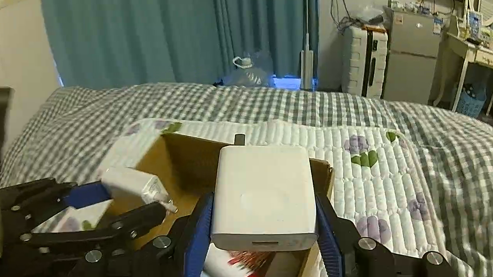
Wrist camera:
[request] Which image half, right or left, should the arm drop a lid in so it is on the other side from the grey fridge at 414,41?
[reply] left
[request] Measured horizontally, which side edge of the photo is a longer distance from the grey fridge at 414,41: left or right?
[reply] left
